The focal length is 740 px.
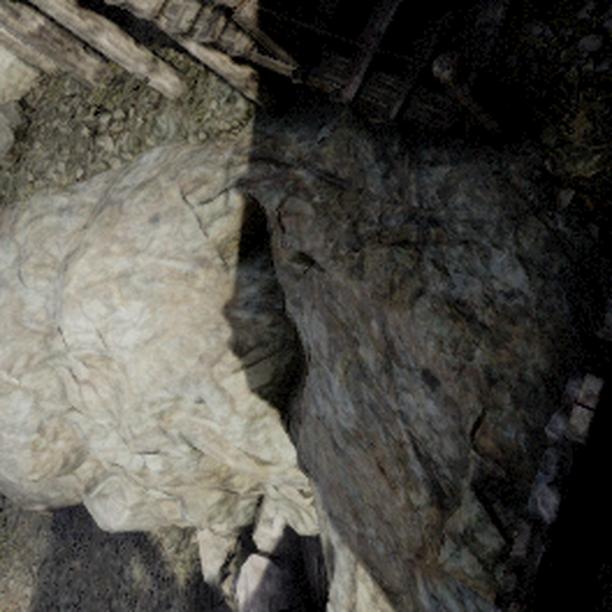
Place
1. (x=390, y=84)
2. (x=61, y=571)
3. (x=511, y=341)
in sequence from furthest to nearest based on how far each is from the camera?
(x=61, y=571) > (x=390, y=84) > (x=511, y=341)

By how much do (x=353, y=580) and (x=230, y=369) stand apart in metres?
3.14

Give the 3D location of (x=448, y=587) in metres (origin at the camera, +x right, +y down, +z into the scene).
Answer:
(1.26, 2.34, 6.99)

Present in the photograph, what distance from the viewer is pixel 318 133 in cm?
869

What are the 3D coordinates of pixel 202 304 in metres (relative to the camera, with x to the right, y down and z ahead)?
(-1.37, -0.11, 10.30)

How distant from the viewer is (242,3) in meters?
6.59

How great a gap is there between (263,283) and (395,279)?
115 inches

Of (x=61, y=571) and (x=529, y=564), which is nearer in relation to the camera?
(x=529, y=564)

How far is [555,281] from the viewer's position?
628 centimetres

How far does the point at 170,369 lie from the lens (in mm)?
10635

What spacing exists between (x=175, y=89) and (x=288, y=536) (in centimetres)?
720

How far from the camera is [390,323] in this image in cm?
719

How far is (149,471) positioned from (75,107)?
6254 millimetres

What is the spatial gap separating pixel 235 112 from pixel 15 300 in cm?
546

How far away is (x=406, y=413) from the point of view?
7.10 m

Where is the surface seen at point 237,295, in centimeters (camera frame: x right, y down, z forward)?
(-88, -22, 999)

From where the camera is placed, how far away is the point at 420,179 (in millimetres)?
7474

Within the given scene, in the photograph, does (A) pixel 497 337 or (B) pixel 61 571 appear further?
(B) pixel 61 571

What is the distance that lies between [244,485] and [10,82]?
355 inches

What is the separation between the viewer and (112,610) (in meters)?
17.0

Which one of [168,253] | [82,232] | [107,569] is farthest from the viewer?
[107,569]

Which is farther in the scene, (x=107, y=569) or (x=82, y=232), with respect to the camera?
(x=107, y=569)

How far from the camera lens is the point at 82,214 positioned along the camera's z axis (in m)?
11.9
